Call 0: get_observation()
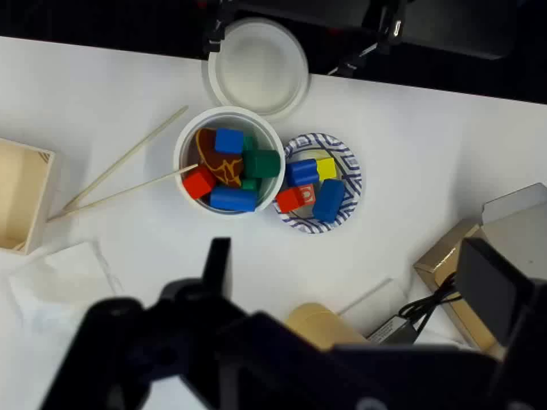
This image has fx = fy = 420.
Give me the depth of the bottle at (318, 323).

59.3 cm.

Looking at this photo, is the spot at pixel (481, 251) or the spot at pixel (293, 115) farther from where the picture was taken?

That's the spot at pixel (293, 115).

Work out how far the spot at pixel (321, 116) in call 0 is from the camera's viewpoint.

The camera is 66.4 cm from the spot at pixel (321, 116) in call 0.

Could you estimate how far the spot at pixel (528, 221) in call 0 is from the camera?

Roughly 69.5 cm from the viewpoint.

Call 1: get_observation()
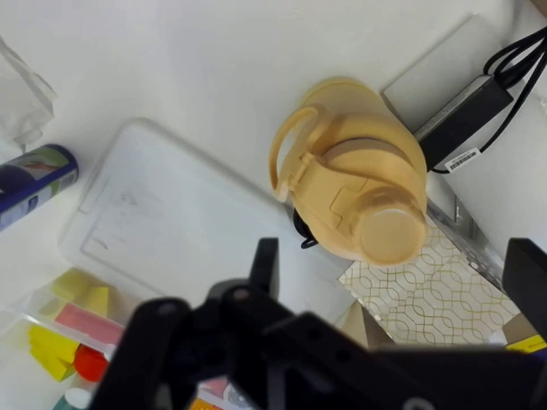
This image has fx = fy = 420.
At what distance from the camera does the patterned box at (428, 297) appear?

I'd say 37.1 cm.

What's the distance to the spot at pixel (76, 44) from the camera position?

Approximately 44.0 cm.

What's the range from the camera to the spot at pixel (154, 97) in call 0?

The depth is 59.3 cm.

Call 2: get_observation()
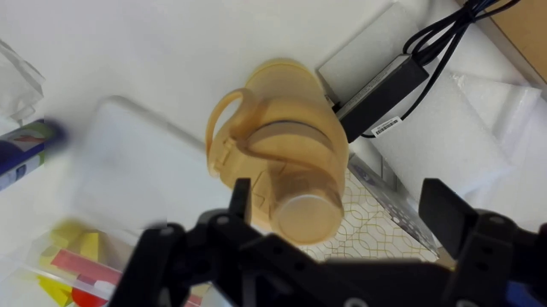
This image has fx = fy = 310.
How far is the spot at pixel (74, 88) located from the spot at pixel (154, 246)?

About 38.7 cm, straight-line.

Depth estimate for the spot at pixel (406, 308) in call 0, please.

68.4 cm from the camera.

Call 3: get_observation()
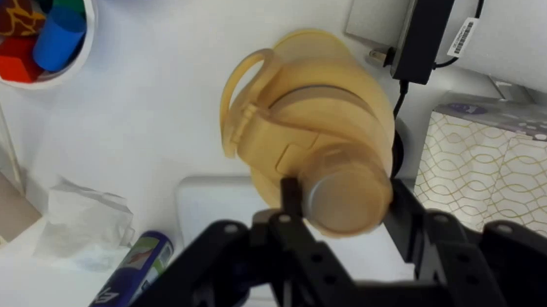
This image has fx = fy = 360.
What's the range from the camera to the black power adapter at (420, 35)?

The camera is 29.7 cm from the black power adapter at (420, 35).

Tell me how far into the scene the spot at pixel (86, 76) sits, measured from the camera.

The depth is 41.5 cm.

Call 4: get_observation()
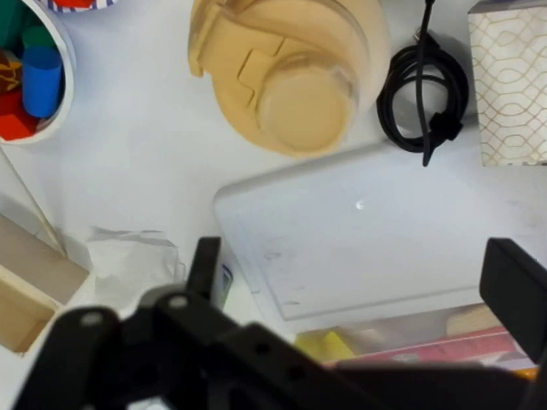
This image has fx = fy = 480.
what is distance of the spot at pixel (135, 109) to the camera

Close to 48.1 cm.

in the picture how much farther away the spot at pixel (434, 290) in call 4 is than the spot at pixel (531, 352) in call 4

The spot at pixel (434, 290) in call 4 is farther by 40.1 cm.

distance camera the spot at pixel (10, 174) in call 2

Roughly 33.4 cm from the viewpoint.

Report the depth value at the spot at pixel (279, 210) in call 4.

Estimated at 51.1 cm.

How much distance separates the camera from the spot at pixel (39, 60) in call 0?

That's 55.0 cm.

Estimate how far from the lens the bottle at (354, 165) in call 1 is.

Its depth is about 22.0 cm.

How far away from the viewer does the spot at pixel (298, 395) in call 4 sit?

I'd say 7.9 cm.

